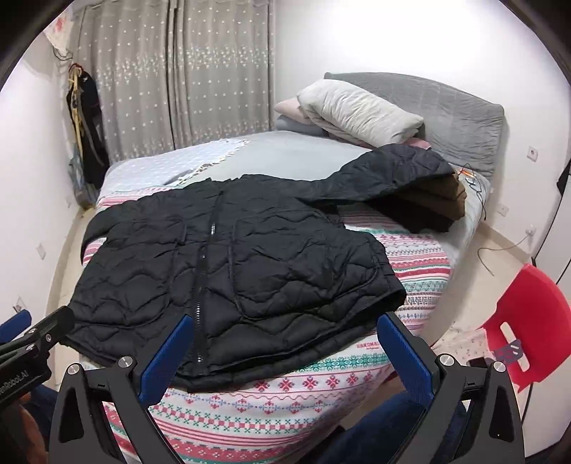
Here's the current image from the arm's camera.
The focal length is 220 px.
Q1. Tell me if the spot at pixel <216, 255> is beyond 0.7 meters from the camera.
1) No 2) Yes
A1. 1

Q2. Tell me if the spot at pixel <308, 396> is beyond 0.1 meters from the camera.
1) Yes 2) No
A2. 1

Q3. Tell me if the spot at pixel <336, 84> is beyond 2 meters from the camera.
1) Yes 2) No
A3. 2

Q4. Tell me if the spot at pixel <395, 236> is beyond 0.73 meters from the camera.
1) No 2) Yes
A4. 1

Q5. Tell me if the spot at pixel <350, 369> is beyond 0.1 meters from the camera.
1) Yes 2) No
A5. 1

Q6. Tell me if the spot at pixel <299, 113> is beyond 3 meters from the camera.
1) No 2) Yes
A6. 1

